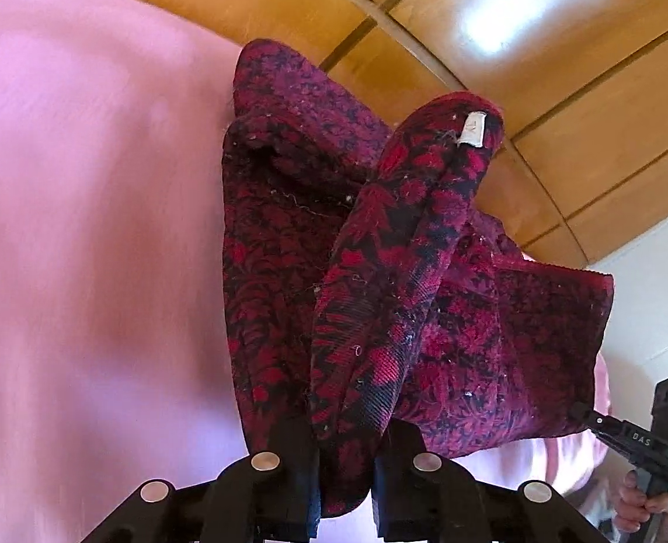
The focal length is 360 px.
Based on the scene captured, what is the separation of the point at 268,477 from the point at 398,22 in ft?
2.03

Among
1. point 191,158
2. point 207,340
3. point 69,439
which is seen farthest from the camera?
point 191,158

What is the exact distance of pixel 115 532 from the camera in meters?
0.04

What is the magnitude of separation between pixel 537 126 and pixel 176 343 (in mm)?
769

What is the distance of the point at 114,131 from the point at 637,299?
1405 millimetres

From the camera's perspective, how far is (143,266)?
149mm

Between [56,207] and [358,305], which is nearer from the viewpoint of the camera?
[358,305]

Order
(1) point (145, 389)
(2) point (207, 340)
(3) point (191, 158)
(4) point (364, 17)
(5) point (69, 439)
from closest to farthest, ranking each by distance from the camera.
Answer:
(5) point (69, 439)
(1) point (145, 389)
(2) point (207, 340)
(3) point (191, 158)
(4) point (364, 17)

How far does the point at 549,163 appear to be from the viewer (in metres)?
0.71

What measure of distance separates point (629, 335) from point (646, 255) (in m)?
0.29

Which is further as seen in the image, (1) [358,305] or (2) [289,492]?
(1) [358,305]

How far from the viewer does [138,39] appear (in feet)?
0.82

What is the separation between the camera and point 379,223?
94mm

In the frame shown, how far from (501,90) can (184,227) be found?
25.36 inches

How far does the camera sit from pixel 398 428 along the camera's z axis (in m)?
0.09

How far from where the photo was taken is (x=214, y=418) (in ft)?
0.45

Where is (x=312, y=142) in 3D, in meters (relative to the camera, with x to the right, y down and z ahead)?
(-0.011, -0.067, 0.180)

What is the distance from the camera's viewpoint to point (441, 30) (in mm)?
487

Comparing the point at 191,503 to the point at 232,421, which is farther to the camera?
the point at 232,421

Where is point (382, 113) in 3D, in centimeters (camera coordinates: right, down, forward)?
(8.7, -29.3, 62.2)

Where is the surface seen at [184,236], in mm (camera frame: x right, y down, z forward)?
(-77, -19, 176)

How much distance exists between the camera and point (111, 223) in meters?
0.15

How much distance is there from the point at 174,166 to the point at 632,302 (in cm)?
136.0
